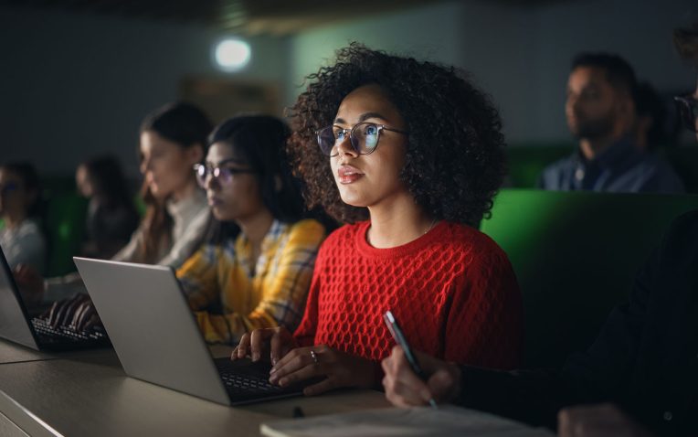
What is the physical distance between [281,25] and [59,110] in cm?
244

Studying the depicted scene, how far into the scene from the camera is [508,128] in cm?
780

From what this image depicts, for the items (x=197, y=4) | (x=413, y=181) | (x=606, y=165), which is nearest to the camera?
(x=413, y=181)

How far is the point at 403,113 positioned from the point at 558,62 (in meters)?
6.58

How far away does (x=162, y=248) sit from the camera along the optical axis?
8.73ft

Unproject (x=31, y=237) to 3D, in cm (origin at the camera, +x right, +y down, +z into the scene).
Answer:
(-134, 8, 334)

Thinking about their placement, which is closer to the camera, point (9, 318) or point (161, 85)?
point (9, 318)

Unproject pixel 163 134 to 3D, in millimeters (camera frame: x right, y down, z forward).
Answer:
(-582, -263, 2482)

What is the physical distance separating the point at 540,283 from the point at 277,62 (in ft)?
25.9

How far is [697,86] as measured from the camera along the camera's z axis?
1143mm

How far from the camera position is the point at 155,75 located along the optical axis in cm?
822

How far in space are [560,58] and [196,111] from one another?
5710 mm

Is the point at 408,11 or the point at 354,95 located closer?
the point at 354,95

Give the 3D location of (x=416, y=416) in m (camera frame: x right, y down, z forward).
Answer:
(0.07, 0.22, 0.87)

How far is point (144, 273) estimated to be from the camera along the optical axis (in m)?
0.98

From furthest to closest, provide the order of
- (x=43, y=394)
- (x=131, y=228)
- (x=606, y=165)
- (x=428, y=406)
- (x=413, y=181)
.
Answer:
(x=131, y=228) > (x=606, y=165) > (x=413, y=181) > (x=43, y=394) > (x=428, y=406)

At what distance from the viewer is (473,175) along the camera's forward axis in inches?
56.3

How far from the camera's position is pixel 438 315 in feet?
4.29

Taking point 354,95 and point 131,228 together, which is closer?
point 354,95

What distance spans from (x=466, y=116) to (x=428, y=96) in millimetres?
79

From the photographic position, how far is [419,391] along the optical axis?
91cm

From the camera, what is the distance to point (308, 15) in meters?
7.99

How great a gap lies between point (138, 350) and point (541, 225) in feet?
2.69
